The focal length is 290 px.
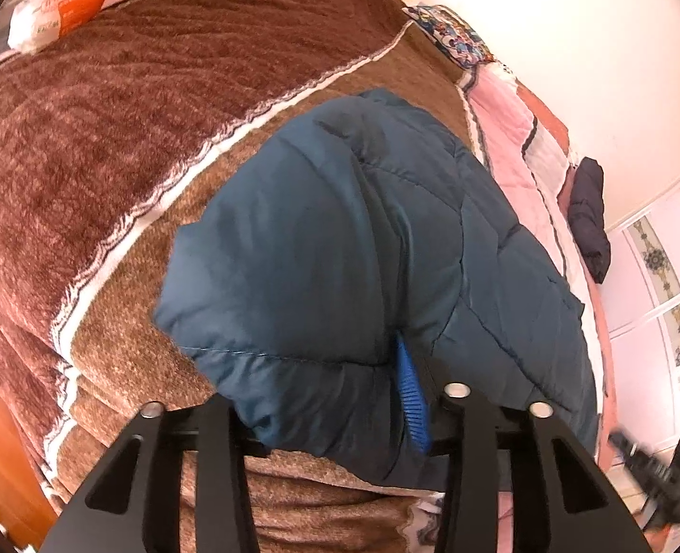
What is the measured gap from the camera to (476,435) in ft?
0.189

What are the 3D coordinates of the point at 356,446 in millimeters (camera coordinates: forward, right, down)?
(93, 6, 62)

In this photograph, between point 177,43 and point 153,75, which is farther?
point 177,43

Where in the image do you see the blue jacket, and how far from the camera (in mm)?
(350, 247), 110 mm

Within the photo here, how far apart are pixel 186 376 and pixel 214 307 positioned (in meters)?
0.082

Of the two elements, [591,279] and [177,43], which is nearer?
[177,43]

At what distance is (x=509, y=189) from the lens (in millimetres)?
554

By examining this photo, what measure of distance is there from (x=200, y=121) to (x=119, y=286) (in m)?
0.145

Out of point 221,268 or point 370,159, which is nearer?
point 221,268

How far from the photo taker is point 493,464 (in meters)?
0.048

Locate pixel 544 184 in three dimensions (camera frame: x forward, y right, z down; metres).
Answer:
(1.030, 0.921, -0.407)

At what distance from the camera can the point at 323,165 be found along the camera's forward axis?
0.120 metres

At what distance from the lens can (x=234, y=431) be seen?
0.066 meters

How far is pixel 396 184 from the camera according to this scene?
14.9 centimetres

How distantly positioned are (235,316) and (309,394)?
3.1 centimetres

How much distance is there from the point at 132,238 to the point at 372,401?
159 mm

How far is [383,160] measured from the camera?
152mm

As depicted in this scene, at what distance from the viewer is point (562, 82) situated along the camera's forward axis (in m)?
0.985
